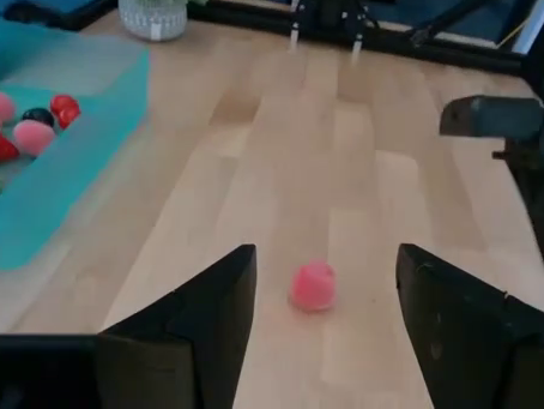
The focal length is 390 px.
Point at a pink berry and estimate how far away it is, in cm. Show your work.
Position in the image: (314, 286)
Endpoints: (312, 260), (312, 312)
Span in pixels = 312 - 260 = 52 px
Actual span ≈ 3.5 cm
Distance = focal length × actual span / span in pixels = 390 × 3.5 / 52 = 26.2 cm
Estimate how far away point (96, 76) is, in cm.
42.1
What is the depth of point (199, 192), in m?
0.344
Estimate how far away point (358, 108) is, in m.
0.502
